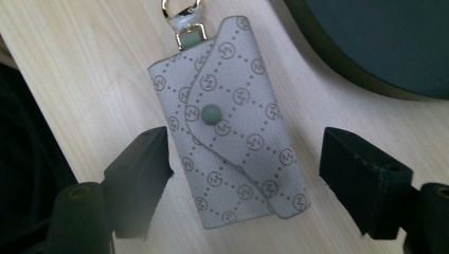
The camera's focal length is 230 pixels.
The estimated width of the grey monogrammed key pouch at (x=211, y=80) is 6.0 centimeters.
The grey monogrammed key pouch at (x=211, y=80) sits 11.7 centimeters from the camera.
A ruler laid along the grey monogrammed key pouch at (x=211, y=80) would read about 9.9 centimeters.
